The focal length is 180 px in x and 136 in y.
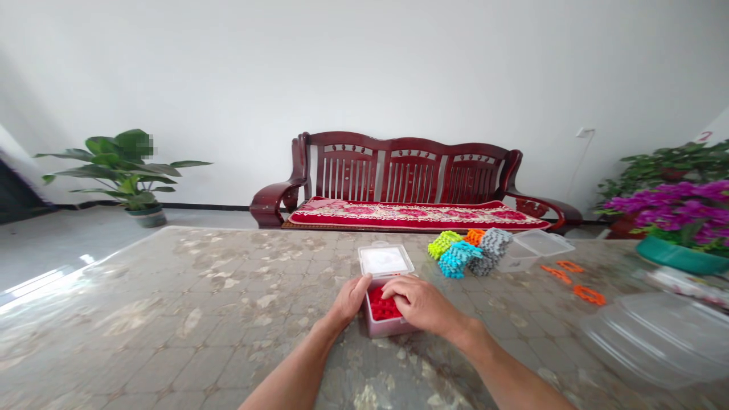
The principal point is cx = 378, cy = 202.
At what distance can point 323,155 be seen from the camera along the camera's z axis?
1.31 m

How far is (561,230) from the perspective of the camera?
104.0 cm

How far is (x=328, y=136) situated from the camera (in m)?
1.23

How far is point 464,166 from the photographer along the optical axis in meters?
1.44

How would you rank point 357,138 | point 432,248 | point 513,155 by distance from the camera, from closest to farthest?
point 432,248
point 357,138
point 513,155

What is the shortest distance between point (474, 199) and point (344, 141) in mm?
1210

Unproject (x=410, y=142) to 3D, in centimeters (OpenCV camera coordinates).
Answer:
(23.4, -59.3, 132.8)

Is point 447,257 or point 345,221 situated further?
point 345,221

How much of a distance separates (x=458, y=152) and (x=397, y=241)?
116.5cm

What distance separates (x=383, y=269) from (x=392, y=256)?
2.02 inches

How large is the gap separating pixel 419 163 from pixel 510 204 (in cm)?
84.7

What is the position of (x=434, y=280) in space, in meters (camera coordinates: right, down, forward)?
(0.148, 0.272, 0.470)

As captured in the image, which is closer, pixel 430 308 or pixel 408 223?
pixel 430 308

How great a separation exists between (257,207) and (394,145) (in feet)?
3.39

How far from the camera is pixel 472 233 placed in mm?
544

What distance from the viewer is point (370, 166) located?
4.500 feet

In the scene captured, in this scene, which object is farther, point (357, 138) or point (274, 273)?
point (357, 138)

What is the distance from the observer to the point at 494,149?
142.3 centimetres

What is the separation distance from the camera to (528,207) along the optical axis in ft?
4.31

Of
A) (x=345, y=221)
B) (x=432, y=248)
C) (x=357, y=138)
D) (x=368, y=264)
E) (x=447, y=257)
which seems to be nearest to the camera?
(x=368, y=264)

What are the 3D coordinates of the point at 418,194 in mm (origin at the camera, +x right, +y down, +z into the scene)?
(318, -86, 1440)

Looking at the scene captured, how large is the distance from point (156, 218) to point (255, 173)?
0.90m

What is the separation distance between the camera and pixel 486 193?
1530 mm
